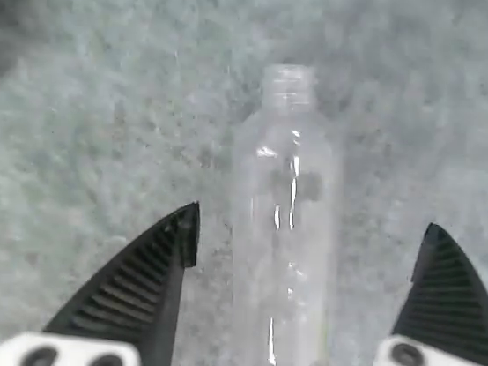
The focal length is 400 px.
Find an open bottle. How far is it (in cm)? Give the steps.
Position in the image: (287, 198)
Edges: (231, 213), (339, 218)
Apparent span = √((339 − 231)² + (218 − 213)²) = 108 px
Physical span ≈ 5.1 cm
Distance from the camera = focal length × physical span / apparent span = 400 × 5.1 / 108 = 18.9 cm
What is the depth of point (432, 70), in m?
0.175
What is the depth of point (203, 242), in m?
0.182
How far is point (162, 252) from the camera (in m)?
0.105
